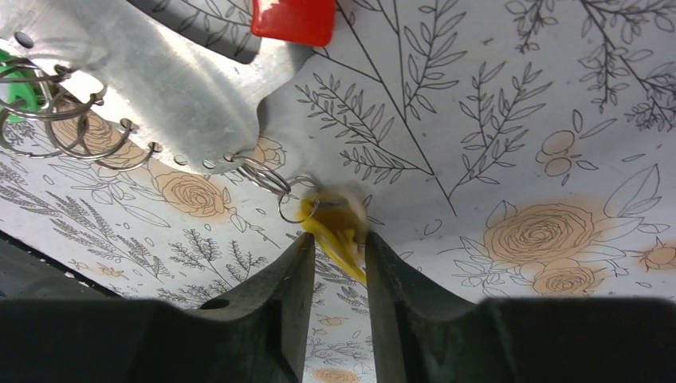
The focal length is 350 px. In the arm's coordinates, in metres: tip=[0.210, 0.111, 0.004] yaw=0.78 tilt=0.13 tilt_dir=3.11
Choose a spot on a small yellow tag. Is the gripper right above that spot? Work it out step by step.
Small yellow tag: at (336, 227)
Spot straight below the gripper: (339, 237)
Offset right in the picture ~ 0.000 m
Offset up in the picture ~ 0.011 m
Picture right, in the arm's axes = (cos(yaw), sin(yaw)) = (cos(0.78), sin(0.78)) = (0.711, 0.703)
Picture up, in the arm's axes = (-sin(yaw), cos(yaw)) = (-0.703, 0.711)
Move = offset right * picture right + offset up * picture up = 0.000 * (0.711, 0.703) + 0.011 * (-0.703, 0.711) = (-0.008, 0.008) m
New position = tip + move = (0.210, 0.111) + (-0.008, 0.008) = (0.202, 0.119) m
Distance to move = sqrt((-0.008)**2 + 0.008**2) = 0.011 m
Lined up (within 0.02 m)? 0.011 < 0.02, so yes
